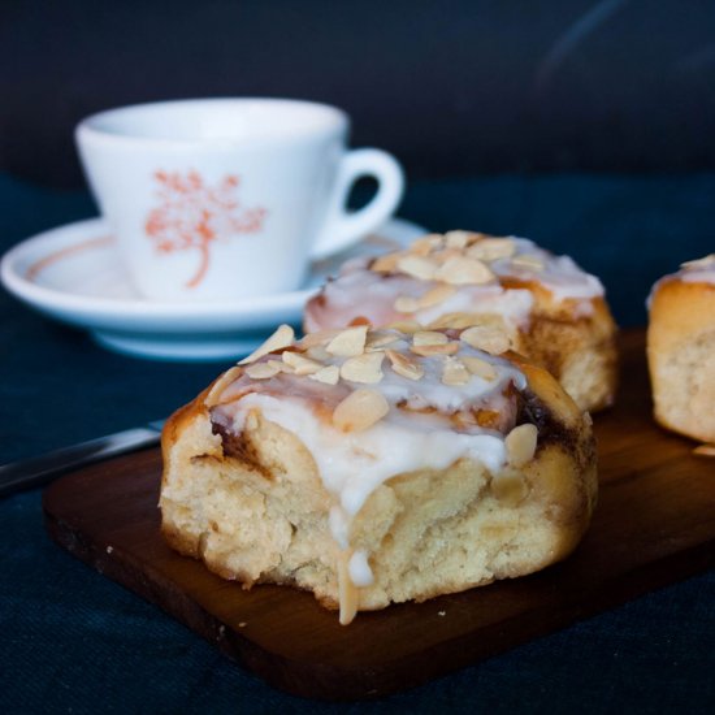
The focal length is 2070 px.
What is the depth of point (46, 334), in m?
0.67
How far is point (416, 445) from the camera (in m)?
0.47
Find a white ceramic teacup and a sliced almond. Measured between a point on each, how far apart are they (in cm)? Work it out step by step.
White ceramic teacup: pixel (229, 193), depth ≈ 64.3 cm
Sliced almond: pixel (463, 272), depth ≈ 56.7 cm
Difference across the image ≈ 7.4 cm
Depth difference = 64.3 − 56.7 = 7.6 cm
Distance = √(difference across the image² + depth difference²) = √(7.4² + 7.6²) = 10.6 cm
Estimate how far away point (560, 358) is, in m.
0.57
